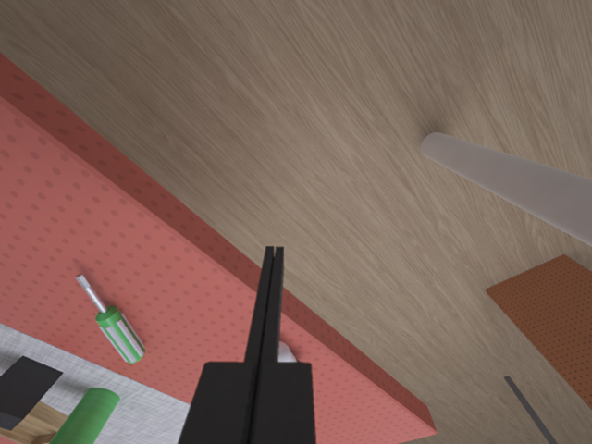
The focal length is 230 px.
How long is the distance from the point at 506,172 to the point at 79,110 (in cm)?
132.5

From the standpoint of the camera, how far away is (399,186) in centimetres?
93.5

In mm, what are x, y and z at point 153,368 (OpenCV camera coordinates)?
(-134, 138, 216)

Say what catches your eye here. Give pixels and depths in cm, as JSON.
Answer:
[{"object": "cube", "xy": [23, 389], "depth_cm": 20.1}, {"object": "cylinder", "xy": [87, 417], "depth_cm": 21.7}, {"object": "tray", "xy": [34, 429], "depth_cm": 29.1}, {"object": "screwdriver", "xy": [115, 326], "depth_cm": 16.8}]

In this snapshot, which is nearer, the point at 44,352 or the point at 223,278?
the point at 223,278

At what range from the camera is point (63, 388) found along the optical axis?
24.1 cm

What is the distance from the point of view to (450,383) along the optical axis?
64.36 inches

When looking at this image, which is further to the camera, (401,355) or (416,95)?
(401,355)

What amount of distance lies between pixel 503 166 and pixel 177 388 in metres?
0.703

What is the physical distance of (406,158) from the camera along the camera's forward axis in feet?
2.885

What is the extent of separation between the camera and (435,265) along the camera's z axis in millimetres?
1127

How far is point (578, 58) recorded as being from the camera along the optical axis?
2.334 feet

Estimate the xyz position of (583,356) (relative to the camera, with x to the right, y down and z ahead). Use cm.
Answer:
(102.7, 48.1, 82.3)

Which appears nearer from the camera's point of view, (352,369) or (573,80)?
(352,369)

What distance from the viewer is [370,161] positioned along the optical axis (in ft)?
2.919

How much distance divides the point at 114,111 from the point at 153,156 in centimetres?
18.7

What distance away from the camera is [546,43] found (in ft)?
2.287

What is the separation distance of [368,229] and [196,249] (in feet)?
3.203
